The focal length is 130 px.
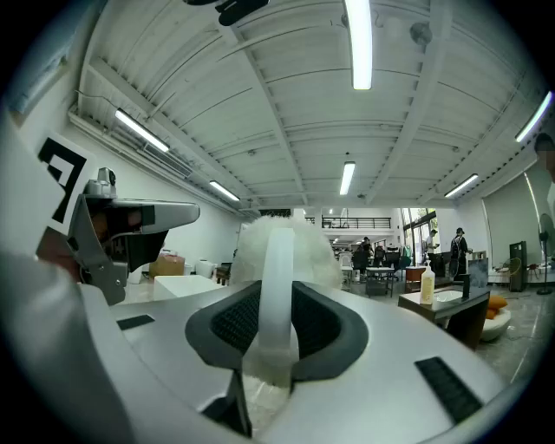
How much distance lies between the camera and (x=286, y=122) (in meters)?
1.670

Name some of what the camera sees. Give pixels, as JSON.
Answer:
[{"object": "white handle", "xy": [275, 286]}]

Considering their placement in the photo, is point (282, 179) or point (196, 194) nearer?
point (282, 179)

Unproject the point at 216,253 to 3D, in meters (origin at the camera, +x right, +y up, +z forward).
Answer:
(-2.414, -1.442, 4.745)

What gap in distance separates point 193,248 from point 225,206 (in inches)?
72.78

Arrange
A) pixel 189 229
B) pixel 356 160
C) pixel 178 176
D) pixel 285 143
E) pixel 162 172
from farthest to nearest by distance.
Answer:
1. pixel 189 229
2. pixel 178 176
3. pixel 162 172
4. pixel 356 160
5. pixel 285 143

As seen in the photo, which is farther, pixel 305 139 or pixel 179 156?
pixel 179 156

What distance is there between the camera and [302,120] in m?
1.597

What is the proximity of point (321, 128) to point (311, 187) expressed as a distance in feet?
6.354

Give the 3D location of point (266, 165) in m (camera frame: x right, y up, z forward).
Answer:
(-0.251, 1.129, 2.746)

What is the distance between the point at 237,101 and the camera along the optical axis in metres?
1.350

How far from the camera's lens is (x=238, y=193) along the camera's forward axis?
171.62 inches

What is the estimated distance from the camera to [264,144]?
84.42 inches

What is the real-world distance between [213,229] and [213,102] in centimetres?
419.9

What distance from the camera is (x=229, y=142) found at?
2126 millimetres

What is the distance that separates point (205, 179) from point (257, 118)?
243.3cm

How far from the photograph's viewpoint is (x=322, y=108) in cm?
137.2

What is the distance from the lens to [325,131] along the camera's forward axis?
5.624ft
